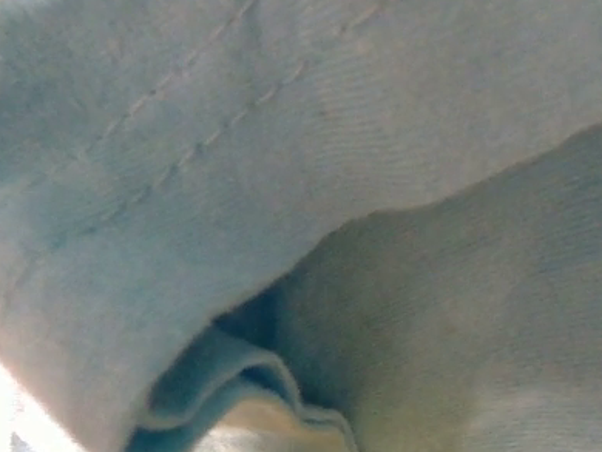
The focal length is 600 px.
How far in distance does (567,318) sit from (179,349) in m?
0.04

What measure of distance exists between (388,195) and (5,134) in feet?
0.14

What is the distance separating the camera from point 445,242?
0.226ft

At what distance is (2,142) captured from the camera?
0.216 feet

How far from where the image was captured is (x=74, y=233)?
0.215 feet

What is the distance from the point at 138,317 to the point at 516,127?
0.04m

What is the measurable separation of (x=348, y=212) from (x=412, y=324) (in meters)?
0.02

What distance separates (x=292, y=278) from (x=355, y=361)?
1.5 centimetres

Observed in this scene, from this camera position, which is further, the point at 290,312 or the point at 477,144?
the point at 290,312

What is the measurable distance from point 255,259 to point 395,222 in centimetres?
1.7

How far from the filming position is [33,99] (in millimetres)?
64

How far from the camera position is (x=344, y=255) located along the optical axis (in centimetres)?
7.4

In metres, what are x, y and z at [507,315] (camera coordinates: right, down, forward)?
(0.024, 0.011, 0.071)

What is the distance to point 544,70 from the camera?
0.06 meters

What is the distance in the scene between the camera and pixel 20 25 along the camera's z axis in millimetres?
62

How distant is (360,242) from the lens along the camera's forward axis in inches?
2.85

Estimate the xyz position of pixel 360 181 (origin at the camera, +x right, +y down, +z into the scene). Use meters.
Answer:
(0.006, -0.005, 0.064)

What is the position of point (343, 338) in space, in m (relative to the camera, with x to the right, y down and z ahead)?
(0.006, 0.015, 0.080)

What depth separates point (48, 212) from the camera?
6.6 centimetres
